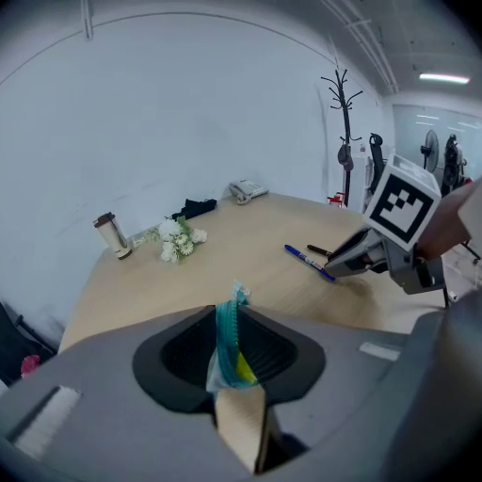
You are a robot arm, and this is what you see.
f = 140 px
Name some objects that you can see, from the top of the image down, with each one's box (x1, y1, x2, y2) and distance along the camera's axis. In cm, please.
white desk telephone: [229, 180, 268, 204]; 74.5 cm
white flower bouquet: [145, 217, 207, 263]; 39.0 cm

